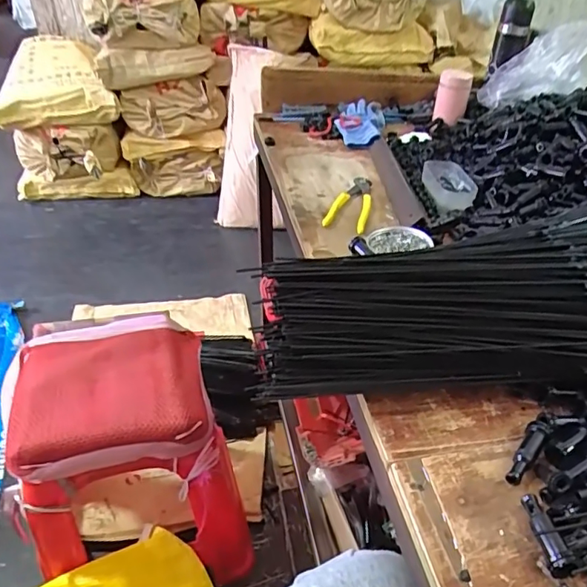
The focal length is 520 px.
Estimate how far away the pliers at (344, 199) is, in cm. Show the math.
Edge pixels: (361, 177), (361, 234)
Real size across the line of sight ≈ 8.9 cm
Apparent size = 234 − 177 = 57 px
Distance = focal length × real size / apparent size = 520 × 8.9 / 57 = 81.2 cm
